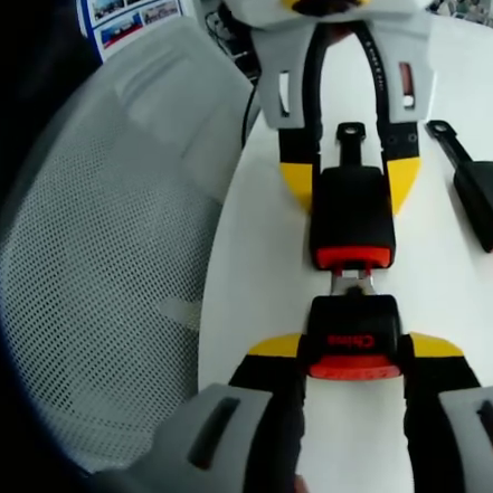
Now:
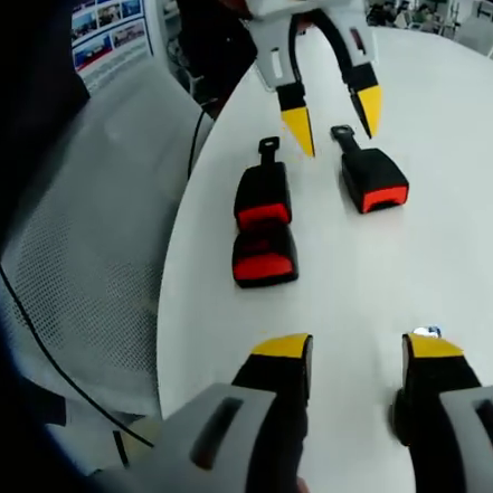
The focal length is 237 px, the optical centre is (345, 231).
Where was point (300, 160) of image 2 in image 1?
hidden
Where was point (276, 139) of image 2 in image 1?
[361, 126]
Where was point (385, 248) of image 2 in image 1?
out of view
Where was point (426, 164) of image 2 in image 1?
out of view
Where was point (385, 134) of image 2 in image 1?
[488, 139]
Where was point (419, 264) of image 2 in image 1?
out of view
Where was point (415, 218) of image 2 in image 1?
out of view
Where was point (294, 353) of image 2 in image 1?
on the gripper
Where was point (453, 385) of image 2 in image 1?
on the gripper
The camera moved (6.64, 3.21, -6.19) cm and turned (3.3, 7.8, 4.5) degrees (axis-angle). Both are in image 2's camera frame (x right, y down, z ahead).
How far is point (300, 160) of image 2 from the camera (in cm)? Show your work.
In image 1: hidden, so can't triangulate
Estimated depth ≈ 26.7 cm
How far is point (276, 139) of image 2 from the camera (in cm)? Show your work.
In image 1: (361, 126)
Lens distortion: too large to triangulate
Estimated depth ≈ 28.7 cm
